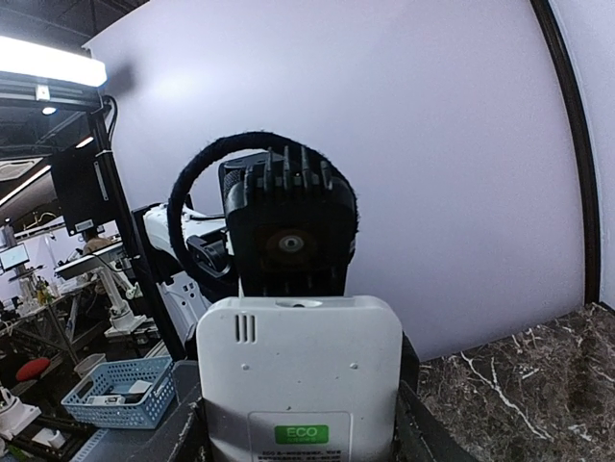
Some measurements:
Give me the range from the camera to the green label at 302,434. No need to be exact.
84 millimeters.
Is it the case that the spot at pixel 462,328 is closer to the camera than the spot at pixel 307,341?
No.
Can you tell me whether the spot at pixel 211,228 or the spot at pixel 369,166 is closer to the camera?
The spot at pixel 211,228.
How far is the spot at pixel 135,445 from me, looking through this camera? No need to be exact.
546 millimeters.
Give me the range from the camera to the spot at pixel 159,38. No need to be exact.
586 millimeters.
Distance of the spot at pixel 167,27 from the lens? No need to be exact.
578 millimeters.
